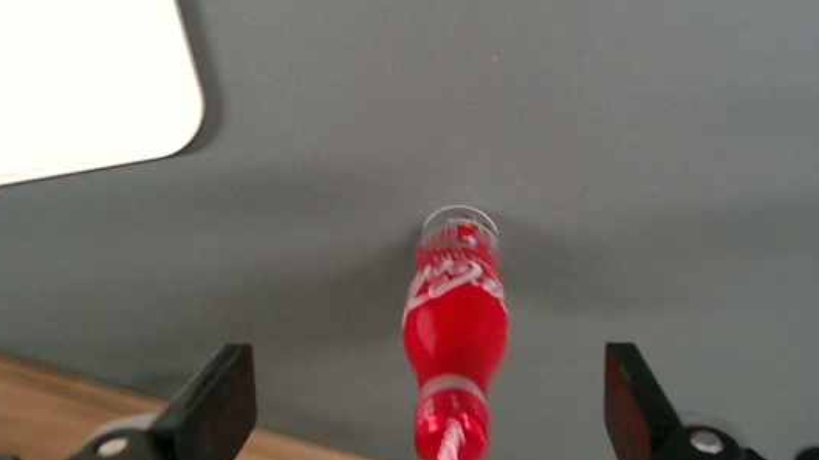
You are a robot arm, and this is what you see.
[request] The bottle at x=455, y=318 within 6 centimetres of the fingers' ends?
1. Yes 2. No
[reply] 2
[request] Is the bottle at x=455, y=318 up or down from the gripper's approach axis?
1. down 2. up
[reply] 1
